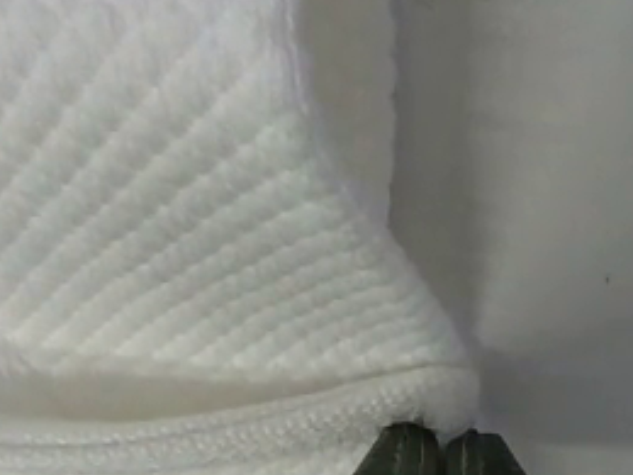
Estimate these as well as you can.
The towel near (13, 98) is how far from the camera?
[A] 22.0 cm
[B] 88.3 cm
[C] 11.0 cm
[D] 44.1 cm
[C] 11.0 cm
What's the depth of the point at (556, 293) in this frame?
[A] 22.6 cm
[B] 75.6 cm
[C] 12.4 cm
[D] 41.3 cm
[C] 12.4 cm
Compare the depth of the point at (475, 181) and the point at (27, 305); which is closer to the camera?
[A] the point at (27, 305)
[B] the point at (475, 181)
[B] the point at (475, 181)
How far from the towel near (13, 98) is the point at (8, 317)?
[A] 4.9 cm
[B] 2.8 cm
[A] 4.9 cm
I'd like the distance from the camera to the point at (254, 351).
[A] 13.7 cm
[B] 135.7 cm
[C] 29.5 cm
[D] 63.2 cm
[A] 13.7 cm
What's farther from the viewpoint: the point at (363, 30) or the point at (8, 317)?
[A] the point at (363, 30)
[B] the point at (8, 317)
[B] the point at (8, 317)
